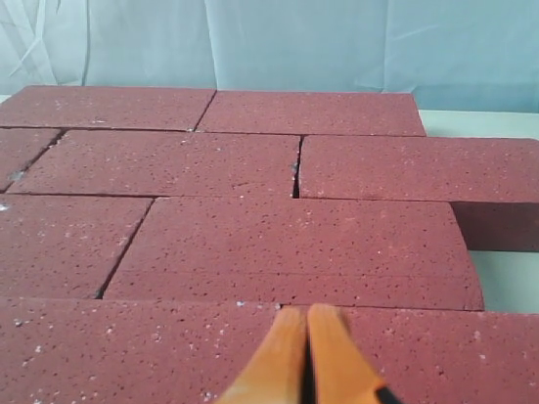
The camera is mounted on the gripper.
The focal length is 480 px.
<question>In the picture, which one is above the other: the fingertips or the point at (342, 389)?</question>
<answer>the fingertips</answer>
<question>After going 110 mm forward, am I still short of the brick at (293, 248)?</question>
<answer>yes</answer>
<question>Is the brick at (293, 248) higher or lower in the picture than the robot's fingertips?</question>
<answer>higher</answer>
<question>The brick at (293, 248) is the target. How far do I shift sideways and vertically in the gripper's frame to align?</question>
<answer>left by 9 mm, down by 71 mm</answer>
